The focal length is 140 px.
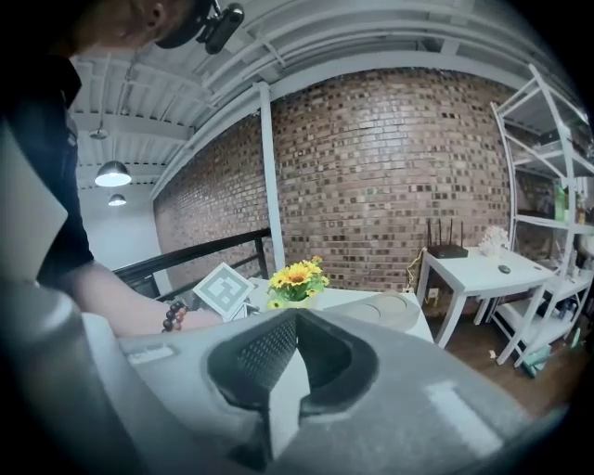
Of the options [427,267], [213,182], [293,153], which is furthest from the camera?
[213,182]

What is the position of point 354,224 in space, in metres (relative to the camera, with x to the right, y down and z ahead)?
(0.442, -0.099, 1.076)

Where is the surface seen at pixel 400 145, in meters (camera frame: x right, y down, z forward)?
(0.757, -0.688, 0.797)

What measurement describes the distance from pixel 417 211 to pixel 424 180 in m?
0.24

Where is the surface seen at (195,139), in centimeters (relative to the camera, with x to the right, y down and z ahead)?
(-154.3, -146.2, 155.9)

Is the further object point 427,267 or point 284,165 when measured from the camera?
point 284,165

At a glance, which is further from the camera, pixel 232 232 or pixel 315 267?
pixel 232 232

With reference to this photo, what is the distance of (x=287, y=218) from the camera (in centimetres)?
131.9

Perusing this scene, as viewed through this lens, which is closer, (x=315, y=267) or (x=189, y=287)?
(x=315, y=267)

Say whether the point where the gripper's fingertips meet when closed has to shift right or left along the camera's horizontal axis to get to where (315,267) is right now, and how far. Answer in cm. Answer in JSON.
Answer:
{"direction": "right", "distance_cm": 6.0}

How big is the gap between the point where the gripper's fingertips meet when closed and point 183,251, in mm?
877

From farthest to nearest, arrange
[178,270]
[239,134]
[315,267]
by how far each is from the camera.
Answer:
[178,270]
[239,134]
[315,267]

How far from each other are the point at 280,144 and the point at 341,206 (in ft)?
2.72

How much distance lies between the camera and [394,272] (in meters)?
1.00

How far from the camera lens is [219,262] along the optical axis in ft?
6.44

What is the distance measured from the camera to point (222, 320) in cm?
15.8

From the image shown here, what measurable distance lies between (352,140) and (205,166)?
6.464 feet

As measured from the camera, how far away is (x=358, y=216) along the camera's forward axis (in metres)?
1.05

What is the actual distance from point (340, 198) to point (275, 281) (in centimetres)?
90.8

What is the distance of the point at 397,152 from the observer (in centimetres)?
82.1

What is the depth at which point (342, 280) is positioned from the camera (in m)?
1.21

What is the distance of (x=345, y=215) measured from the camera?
1090mm

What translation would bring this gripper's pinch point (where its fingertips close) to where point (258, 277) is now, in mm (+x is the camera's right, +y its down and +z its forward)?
(-391, 348, 1224)

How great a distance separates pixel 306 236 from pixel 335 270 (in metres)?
0.40

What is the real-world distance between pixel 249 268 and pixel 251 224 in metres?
0.57

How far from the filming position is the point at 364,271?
1109mm

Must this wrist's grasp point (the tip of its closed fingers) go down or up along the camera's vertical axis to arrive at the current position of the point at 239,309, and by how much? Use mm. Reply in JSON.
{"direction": "down", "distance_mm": 46}
